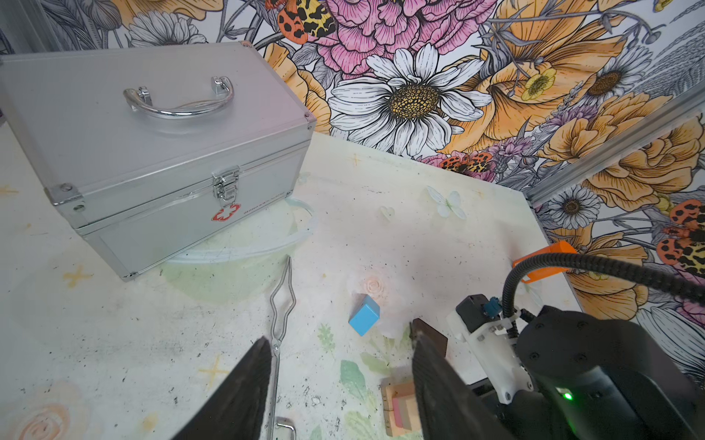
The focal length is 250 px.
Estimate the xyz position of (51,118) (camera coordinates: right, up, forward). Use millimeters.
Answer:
(-234, 70, 198)

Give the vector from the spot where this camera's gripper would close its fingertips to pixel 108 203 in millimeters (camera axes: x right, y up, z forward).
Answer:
(-189, 57, 105)

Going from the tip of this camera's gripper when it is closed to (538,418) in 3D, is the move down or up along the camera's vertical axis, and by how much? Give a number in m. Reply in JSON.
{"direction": "down", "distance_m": 0.111}

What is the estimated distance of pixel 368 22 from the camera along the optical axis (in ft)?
1.322

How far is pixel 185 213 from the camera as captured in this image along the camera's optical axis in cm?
27.5

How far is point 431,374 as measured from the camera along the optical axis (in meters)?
0.077

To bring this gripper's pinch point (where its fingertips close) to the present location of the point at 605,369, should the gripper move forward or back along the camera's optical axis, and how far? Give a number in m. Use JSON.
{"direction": "forward", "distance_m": 0.049}

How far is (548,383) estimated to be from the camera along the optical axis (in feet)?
0.522

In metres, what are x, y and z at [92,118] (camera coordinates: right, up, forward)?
(-0.213, 0.074, 0.209)

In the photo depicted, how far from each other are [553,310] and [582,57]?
0.525 metres

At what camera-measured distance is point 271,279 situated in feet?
1.177

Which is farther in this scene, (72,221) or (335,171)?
(335,171)

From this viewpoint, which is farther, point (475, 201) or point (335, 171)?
point (475, 201)

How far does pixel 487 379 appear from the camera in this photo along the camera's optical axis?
265mm

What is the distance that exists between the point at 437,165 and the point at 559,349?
22.49 inches

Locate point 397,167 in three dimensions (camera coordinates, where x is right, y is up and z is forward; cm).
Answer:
(13.1, 10.1, 59.9)

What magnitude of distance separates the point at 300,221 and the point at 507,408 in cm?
33.8

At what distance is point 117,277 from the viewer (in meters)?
0.294

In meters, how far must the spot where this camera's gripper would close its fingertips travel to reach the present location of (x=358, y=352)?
0.296

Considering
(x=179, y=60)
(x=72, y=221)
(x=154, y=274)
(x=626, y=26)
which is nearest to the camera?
(x=72, y=221)

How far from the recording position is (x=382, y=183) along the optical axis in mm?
550

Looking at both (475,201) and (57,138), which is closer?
(57,138)

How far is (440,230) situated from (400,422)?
0.346 m

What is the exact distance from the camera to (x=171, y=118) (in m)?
0.231

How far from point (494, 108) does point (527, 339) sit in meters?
0.509

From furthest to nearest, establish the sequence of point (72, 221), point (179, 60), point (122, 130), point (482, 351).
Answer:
point (179, 60) > point (482, 351) > point (122, 130) > point (72, 221)

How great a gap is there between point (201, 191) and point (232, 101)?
10.1 centimetres
